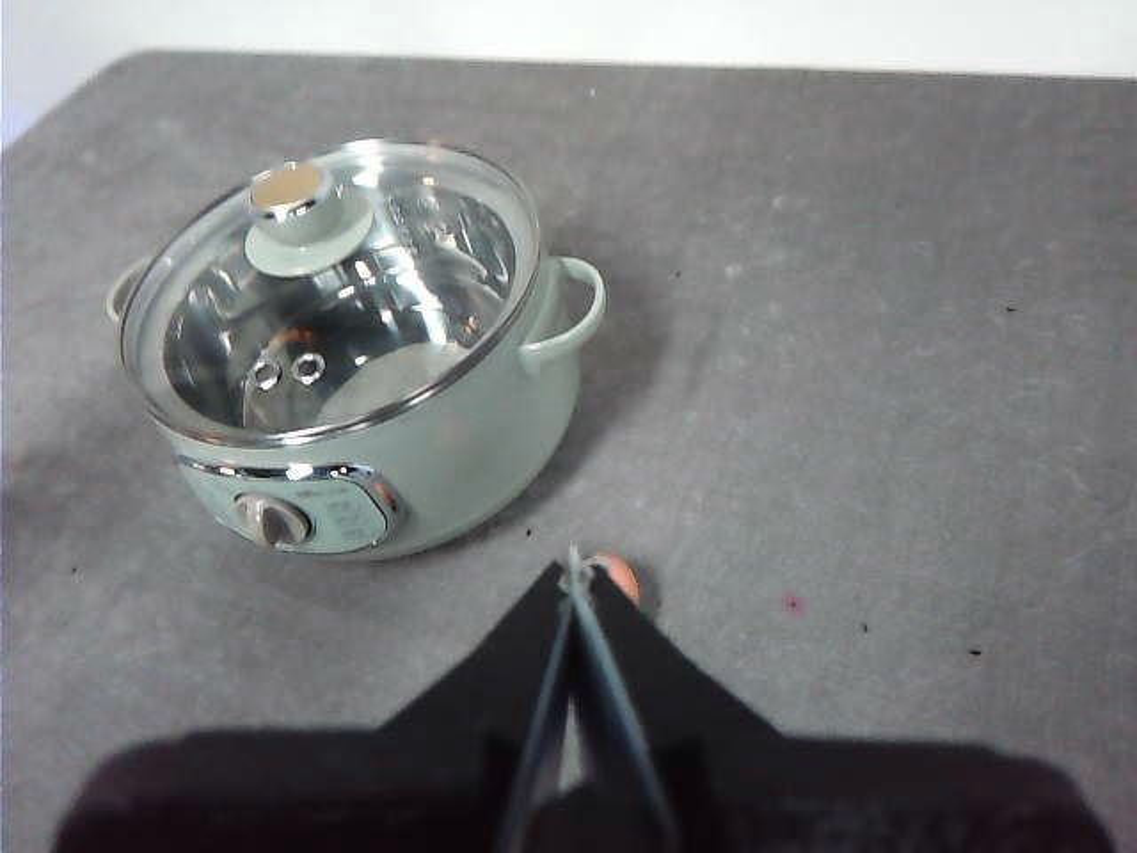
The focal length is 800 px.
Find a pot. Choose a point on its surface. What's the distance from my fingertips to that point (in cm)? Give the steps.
Where the fingertips would meet: pixel (582, 578), depth ~ 13.4 cm
Pot: pixel (445, 446), depth ~ 40.9 cm
Forward = object depth - fingertip depth = 40.9 - 13.4 = 27.5 cm
Right of the fingertips ~ -7.0 cm
Down from the fingertips ~ -1.4 cm
Straight-line distance = sqrt(forward**2 + right**2 + down**2) = sqrt(27.5**2 + (-7.0)**2 + (-1.4)**2) = 28.4 cm
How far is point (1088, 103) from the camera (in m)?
0.633
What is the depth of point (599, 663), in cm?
9.6
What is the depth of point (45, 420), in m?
0.610
